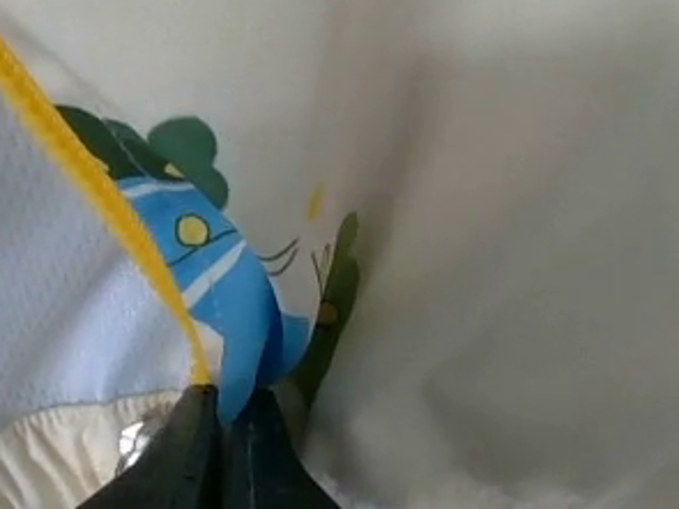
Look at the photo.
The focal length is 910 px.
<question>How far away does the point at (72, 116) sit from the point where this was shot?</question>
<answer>Maybe 12.0 cm.</answer>
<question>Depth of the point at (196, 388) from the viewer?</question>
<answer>Maybe 13.4 cm.</answer>
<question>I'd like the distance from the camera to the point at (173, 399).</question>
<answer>I'd estimate 13.8 cm.</answer>
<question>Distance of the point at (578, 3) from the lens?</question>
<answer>The camera is 11.1 cm from the point at (578, 3).</answer>
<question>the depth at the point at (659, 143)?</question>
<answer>It's about 11.7 cm away.</answer>
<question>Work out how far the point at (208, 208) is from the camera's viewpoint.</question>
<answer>I'd say 12.5 cm.</answer>
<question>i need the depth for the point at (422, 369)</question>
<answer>The point at (422, 369) sits about 13.0 cm away.</answer>
